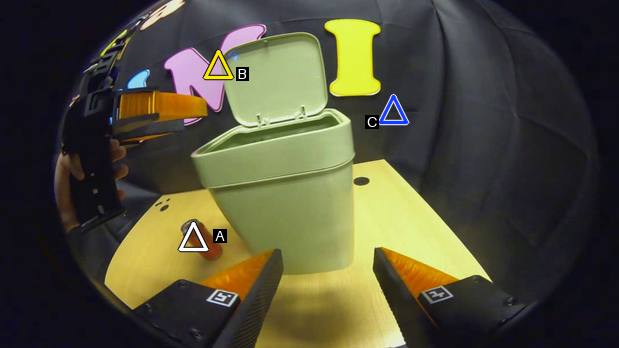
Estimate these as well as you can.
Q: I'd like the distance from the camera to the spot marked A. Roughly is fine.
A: 31 cm.
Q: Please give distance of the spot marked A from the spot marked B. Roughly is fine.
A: 52 cm.
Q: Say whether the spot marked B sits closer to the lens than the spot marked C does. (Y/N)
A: Y.
